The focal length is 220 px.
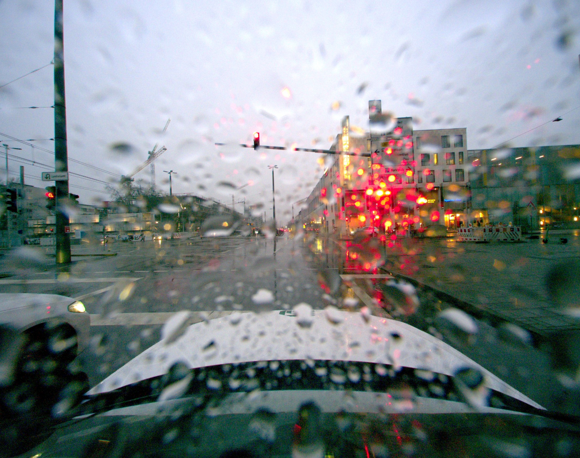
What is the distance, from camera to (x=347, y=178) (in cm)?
1109

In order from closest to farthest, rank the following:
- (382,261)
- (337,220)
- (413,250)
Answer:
(382,261) < (413,250) < (337,220)

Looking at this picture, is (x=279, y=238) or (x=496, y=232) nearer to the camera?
(x=496, y=232)

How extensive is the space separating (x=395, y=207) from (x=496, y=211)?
2905 centimetres

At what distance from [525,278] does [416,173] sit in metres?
6.28

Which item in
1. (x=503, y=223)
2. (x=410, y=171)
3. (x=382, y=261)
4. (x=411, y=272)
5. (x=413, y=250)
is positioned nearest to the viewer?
(x=411, y=272)

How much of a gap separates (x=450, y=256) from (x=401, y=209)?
42186mm

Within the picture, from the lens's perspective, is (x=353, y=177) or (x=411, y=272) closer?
(x=411, y=272)

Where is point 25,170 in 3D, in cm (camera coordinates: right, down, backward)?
(-1181, -250, -955)

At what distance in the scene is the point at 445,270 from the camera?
6.82 meters

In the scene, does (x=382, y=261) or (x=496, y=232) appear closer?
(x=382, y=261)

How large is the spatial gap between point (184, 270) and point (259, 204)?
3214 centimetres

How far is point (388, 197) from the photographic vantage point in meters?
48.2

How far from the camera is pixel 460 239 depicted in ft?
56.4

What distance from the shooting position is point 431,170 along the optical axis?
33.1ft

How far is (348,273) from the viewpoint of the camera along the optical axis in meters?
7.17

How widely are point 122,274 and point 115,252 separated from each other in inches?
349

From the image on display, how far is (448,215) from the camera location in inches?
1988

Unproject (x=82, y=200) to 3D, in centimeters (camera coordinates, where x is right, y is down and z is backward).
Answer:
(-1040, -130, -1067)

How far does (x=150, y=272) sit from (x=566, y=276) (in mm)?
11931

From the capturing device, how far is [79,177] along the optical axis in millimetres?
10453

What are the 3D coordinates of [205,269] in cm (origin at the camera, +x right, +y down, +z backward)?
(-332, 155, -811)

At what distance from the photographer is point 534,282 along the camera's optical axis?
5028mm
